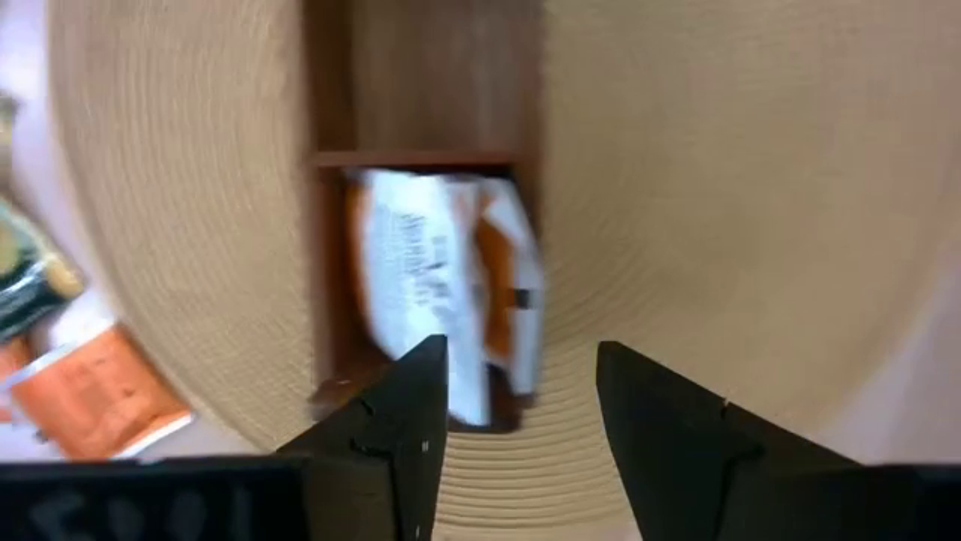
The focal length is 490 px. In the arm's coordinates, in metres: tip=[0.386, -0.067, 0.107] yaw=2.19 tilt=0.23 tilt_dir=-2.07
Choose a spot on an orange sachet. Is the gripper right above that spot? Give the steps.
Orange sachet: at (436, 293)
Spot straight below the gripper: (531, 326)
Gap right in the picture: about -0.025 m
Gap up in the picture: about 0.012 m
Picture right, in the arm's axes = (cos(yaw), sin(yaw)) = (cos(2.19), sin(2.19)) = (-0.580, 0.814)
Picture up, in the arm's axes = (-sin(yaw), cos(yaw)) = (-0.814, -0.580)
Move = gap right * picture right + gap up * picture up = -0.025 * (-0.580, 0.814) + 0.012 * (-0.814, -0.580) = (0.005, -0.027) m
Goal = tip + move = (0.386, -0.067) + (0.005, -0.027) = (0.391, -0.094) m
Length of the move = sqrt(0.005^2 + (-0.027)^2) = 0.027 m
Lined up (within 0.02 m)? 0.027 >= 0.02, so no
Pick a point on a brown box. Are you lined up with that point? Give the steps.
Brown box: at (425, 83)
Spot straight below the gripper: (531, 326)
Gap right in the picture: about -0.042 m
Gap up in the picture: about 0.082 m
Picture right, in the arm's axes = (cos(yaw), sin(yaw)) = (cos(2.19), sin(2.19)) = (-0.580, 0.814)
Picture up, in the arm's axes = (-sin(yaw), cos(yaw)) = (-0.814, -0.580)
Move = gap right * picture right + gap up * picture up = -0.042 * (-0.580, 0.814) + 0.082 * (-0.814, -0.580) = (-0.042, -0.082) m
Goal = tip + move = (0.386, -0.067) + (-0.042, -0.082) = (0.344, -0.149) m
Length of the move = sqrt((-0.042)^2 + (-0.082)^2) = 0.092 m
Lined up (within 0.02 m)? 0.092 >= 0.02, so no
